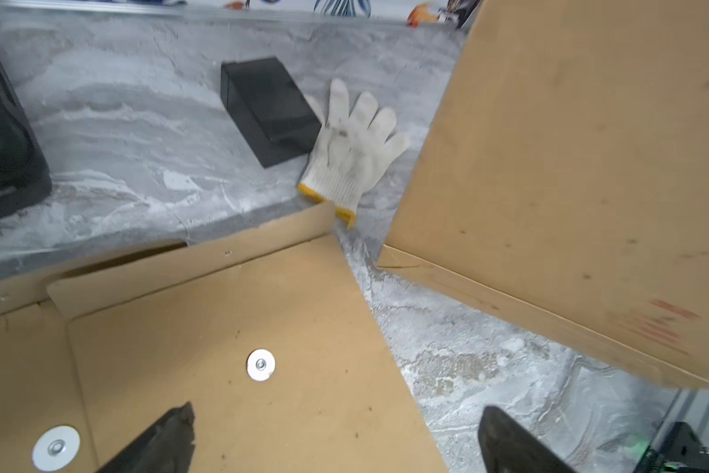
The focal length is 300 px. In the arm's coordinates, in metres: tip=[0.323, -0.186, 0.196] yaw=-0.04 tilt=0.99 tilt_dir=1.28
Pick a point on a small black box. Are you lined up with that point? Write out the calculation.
Small black box: at (269, 109)
Spot straight below the gripper: (257, 424)
Offset right in the picture ≈ -0.026 m (measured in the arm's xy plane; from this camera angle, the point appears right of the landing spot)
Offset up in the picture ≈ 0.287 m
Picture right, in the arm's axes = (cos(yaw), sin(yaw)) = (cos(-0.04), sin(-0.04)) = (0.999, -0.040)
Picture up, in the arm's axes = (-sin(yaw), cos(yaw)) = (0.040, 0.999)
Move = offset right × picture right + offset up × picture up = -0.026 × (0.999, -0.040) + 0.287 × (0.040, 0.999) = (-0.014, 0.288) m
New position = tip + move = (0.323, -0.186) + (-0.014, 0.288) = (0.309, 0.102) m
Length of the move = √((-0.014)² + 0.288²) = 0.288 m
Lined up (within 0.02 m)? 0.288 ≥ 0.02, so no
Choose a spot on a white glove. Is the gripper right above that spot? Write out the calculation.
White glove: at (353, 156)
Spot straight below the gripper: (257, 424)
Offset right in the picture ≈ 0.090 m
Offset up in the picture ≈ 0.296 m
Picture right, in the arm's axes = (cos(yaw), sin(yaw)) = (cos(-0.04), sin(-0.04)) = (0.999, -0.040)
Picture up, in the arm's axes = (-sin(yaw), cos(yaw)) = (0.040, 0.999)
Move = offset right × picture right + offset up × picture up = 0.090 × (0.999, -0.040) + 0.296 × (0.040, 0.999) = (0.102, 0.292) m
New position = tip + move = (0.323, -0.186) + (0.102, 0.292) = (0.425, 0.106) m
Length of the move = √(0.102² + 0.292²) = 0.309 m
Lined up (within 0.02 m)? 0.309 ≥ 0.02, so no
